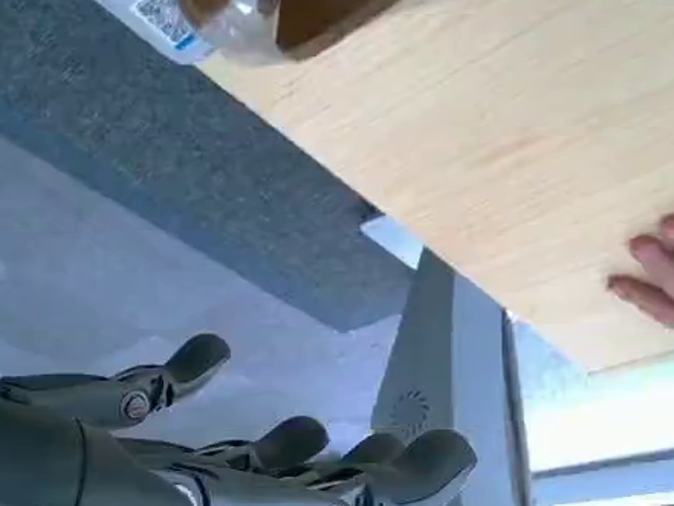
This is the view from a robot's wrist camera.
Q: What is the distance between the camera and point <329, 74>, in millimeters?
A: 308 millimeters
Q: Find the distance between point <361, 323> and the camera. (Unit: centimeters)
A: 204.6 centimeters
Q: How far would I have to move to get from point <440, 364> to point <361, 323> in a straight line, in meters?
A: 0.764 meters
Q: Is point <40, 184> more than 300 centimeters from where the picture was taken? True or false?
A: false
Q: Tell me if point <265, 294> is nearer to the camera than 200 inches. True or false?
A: true
